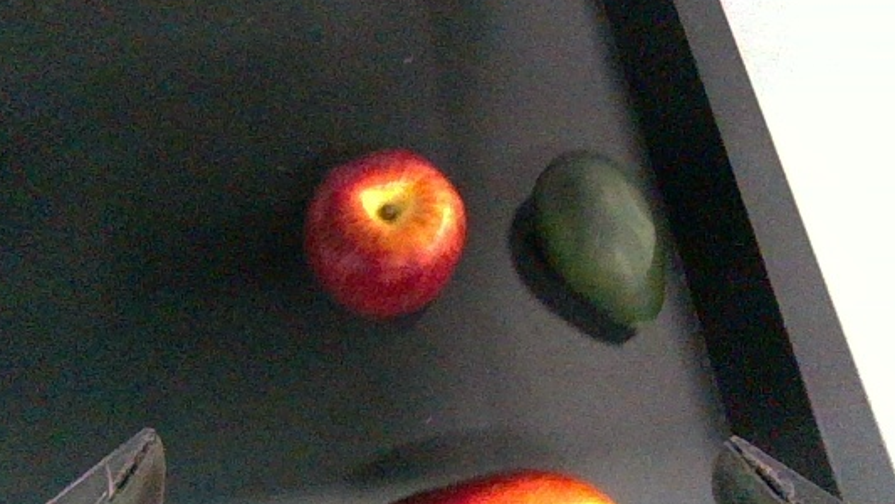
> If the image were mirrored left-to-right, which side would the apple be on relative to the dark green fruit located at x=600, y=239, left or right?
Right
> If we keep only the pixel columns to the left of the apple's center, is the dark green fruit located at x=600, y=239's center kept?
No
